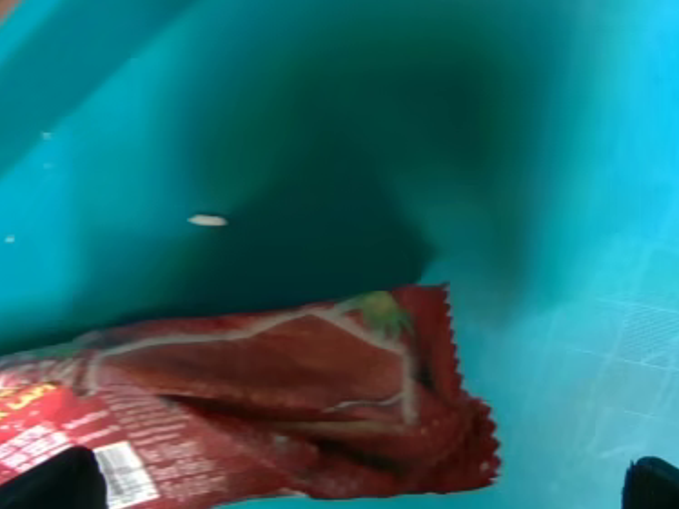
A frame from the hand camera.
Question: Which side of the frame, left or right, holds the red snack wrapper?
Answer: left

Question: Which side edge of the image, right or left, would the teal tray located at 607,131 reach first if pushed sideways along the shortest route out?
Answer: right

